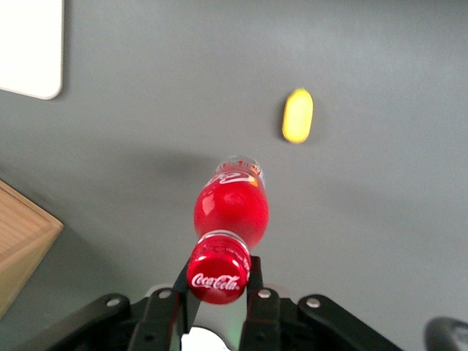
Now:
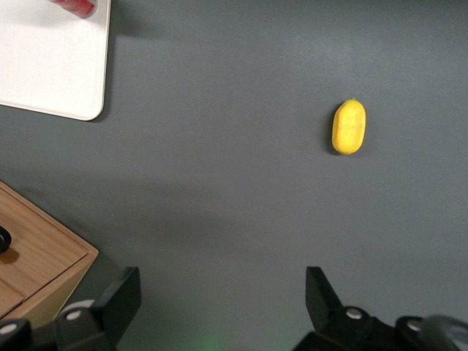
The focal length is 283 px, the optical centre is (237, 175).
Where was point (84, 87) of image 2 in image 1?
[41, 64]
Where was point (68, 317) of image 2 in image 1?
on the gripper
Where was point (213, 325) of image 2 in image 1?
hidden
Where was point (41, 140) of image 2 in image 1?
[0, 116]
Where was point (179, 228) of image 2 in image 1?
[139, 205]
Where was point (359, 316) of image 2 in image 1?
on the gripper
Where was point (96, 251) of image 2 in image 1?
[61, 225]
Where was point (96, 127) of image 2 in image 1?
[55, 105]
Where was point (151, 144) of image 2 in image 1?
[110, 124]
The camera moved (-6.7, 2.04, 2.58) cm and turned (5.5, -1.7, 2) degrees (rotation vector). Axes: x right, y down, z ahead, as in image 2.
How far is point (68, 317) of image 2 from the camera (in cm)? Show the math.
In image 1: it moves with the camera, so can't triangulate
Depth by eye ~ 9.5 cm
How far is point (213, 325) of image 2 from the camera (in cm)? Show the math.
In image 1: hidden, so can't triangulate
Depth by eye ~ 58.2 cm
